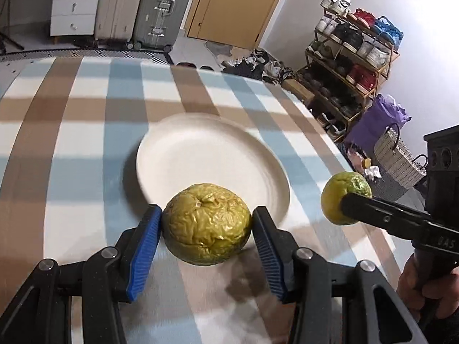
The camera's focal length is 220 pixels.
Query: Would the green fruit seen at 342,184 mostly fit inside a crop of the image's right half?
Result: yes
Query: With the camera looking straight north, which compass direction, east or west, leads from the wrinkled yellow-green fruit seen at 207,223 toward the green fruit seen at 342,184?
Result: east
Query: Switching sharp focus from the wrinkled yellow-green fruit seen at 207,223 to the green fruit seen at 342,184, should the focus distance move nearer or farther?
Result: farther
